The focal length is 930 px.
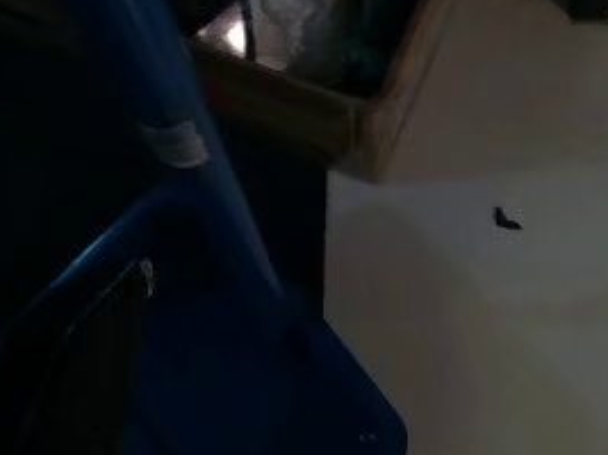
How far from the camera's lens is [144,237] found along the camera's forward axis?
0.62 meters

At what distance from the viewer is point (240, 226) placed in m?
0.35

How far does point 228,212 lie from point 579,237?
1.427 ft

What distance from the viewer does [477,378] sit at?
67.2cm

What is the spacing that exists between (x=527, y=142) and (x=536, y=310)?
0.425 feet

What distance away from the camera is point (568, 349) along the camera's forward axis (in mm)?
675

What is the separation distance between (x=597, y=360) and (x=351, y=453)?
19.3 centimetres

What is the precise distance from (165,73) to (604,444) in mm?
553

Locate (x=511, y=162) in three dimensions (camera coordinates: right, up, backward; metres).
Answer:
(0.159, 0.051, -0.700)

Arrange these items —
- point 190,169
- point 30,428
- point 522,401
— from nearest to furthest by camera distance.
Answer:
point 30,428 < point 190,169 < point 522,401

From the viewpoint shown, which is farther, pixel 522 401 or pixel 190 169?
pixel 522 401

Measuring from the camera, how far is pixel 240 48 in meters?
0.63

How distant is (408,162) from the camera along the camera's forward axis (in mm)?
702

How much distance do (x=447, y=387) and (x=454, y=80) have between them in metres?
0.23

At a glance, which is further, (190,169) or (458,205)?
(458,205)

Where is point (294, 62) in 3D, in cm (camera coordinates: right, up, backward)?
(-0.7, 11.4, -62.1)

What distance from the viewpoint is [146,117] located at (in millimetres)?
225

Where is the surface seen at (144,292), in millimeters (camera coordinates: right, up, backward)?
(-19, -7, -111)

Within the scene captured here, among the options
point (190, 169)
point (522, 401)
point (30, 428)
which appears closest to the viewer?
point (30, 428)

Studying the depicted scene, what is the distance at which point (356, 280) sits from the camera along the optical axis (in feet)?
2.25

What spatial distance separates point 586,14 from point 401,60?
0.806 ft

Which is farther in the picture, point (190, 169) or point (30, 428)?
point (190, 169)

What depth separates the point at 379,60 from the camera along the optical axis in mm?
621
